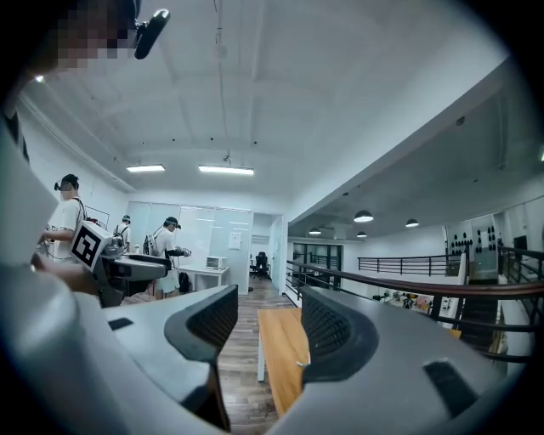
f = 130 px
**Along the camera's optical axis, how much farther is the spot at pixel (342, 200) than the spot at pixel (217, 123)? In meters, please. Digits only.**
2.55

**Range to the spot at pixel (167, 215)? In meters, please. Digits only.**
3.13

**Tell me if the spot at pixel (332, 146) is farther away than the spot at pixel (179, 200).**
No

